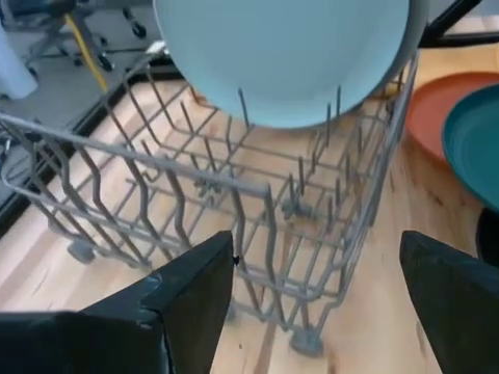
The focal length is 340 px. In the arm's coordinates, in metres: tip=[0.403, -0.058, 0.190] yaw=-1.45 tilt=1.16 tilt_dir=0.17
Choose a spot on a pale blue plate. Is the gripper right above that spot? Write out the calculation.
Pale blue plate: at (280, 52)
Spot straight below the gripper: below the image
Gap right in the image ≈ -0.031 m
Gap up in the image ≈ 0.324 m
Image right, in the arm's axes = (cos(yaw), sin(yaw)) = (cos(-1.45), sin(-1.45)) = (0.121, -0.993)
Image up, in the arm's axes = (-sin(yaw), cos(yaw)) = (0.993, 0.121)
Move = gap right · image right + gap up · image up = -0.031 · (0.121, -0.993) + 0.324 · (0.993, 0.121) = (0.318, 0.070) m
New position = tip + move = (0.403, -0.058) + (0.318, 0.070) = (0.721, 0.012) m
Distance to move = √(0.318² + 0.070²) = 0.326 m
Lined up (within 0.02 m)? 0.326 ≥ 0.02, so no
